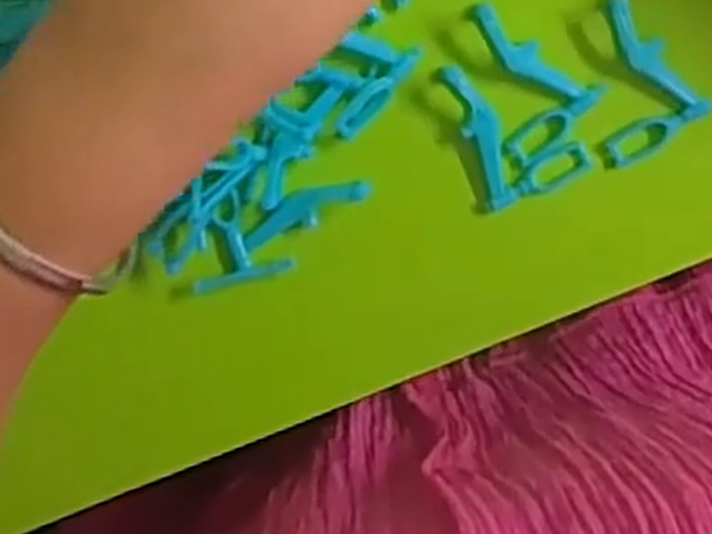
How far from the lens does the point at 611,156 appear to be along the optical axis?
357 mm

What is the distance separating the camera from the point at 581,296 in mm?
410

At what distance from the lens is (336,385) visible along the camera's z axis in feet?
1.341

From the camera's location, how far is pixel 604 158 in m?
0.358

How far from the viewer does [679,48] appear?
37.3 centimetres

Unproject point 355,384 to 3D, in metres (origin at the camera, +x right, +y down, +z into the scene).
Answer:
(0.001, 0.043, 0.410)

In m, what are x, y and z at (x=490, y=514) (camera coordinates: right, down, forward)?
(0.038, 0.068, 0.308)

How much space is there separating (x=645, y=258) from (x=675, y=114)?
0.225 ft

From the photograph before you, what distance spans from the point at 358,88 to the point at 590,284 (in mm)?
124

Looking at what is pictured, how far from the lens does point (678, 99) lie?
0.351 meters

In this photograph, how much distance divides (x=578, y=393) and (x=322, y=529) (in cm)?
11.0

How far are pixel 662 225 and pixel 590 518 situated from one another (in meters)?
0.138

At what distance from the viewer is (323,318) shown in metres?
0.405

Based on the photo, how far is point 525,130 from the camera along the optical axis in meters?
0.357

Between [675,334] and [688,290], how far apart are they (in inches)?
0.87

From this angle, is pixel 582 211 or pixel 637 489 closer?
pixel 637 489

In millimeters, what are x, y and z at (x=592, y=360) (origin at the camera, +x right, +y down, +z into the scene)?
(92, 36, 417)

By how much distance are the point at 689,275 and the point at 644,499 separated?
0.152 metres

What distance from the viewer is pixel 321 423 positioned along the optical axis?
16.21 inches
